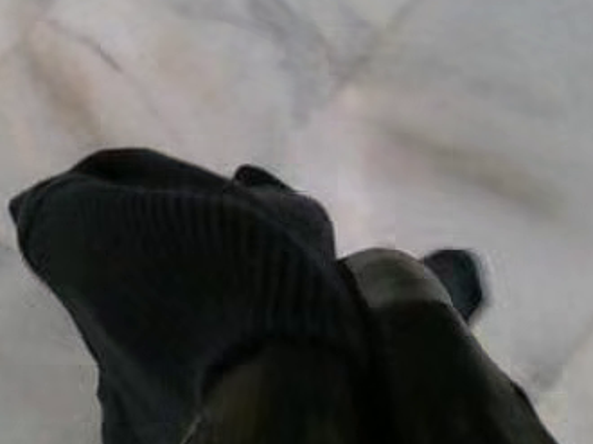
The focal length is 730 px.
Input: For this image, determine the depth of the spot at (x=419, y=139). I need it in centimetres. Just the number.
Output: 68.8
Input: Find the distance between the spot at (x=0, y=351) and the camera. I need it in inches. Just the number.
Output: 24.7
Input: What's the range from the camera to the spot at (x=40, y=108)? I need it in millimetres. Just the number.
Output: 659
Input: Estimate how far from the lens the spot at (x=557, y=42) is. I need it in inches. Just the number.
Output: 28.0
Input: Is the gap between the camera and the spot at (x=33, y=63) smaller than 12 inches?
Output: No
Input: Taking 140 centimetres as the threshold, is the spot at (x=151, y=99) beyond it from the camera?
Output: No
